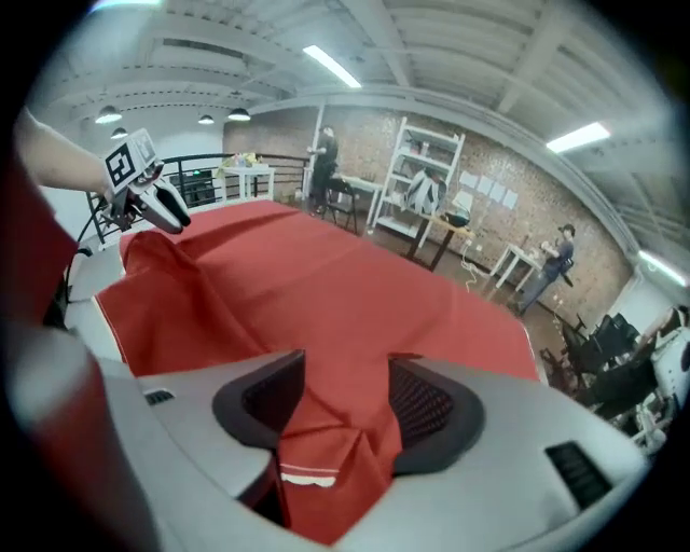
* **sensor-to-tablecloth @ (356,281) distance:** 0.33 m
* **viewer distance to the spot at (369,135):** 2.78 m
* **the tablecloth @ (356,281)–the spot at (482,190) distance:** 3.49 m
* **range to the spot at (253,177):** 2.73 m
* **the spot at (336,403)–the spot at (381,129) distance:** 4.01 m
